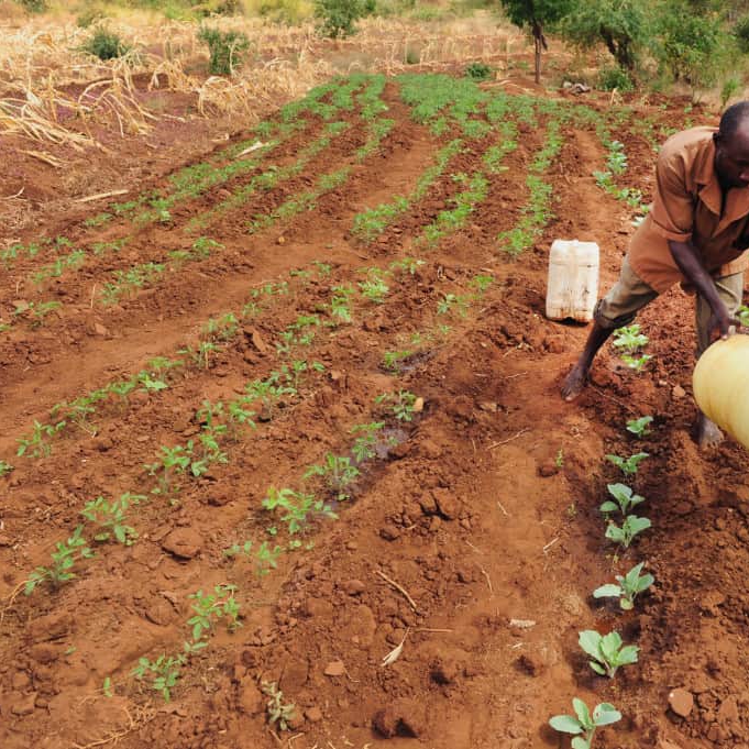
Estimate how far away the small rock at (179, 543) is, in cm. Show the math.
Edge pixels: (161, 543), (203, 543)
Actual size ≈ 19.6 cm
Size in the image = 203 − 161 = 42 px
Focal length ≈ 670 px
Distance from the camera = focal length × actual size ÷ size in the image = 670 × 19.6 ÷ 42 = 312.7 cm
